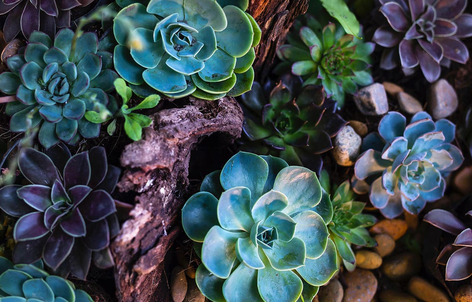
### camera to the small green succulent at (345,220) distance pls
about 34.7 cm

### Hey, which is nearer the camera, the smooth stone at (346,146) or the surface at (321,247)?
the surface at (321,247)

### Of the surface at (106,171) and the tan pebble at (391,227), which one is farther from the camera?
the tan pebble at (391,227)

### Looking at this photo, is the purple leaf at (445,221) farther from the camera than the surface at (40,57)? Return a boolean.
true

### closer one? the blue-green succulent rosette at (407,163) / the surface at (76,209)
the surface at (76,209)

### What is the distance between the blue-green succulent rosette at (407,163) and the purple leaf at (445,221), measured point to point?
about 5.0 cm

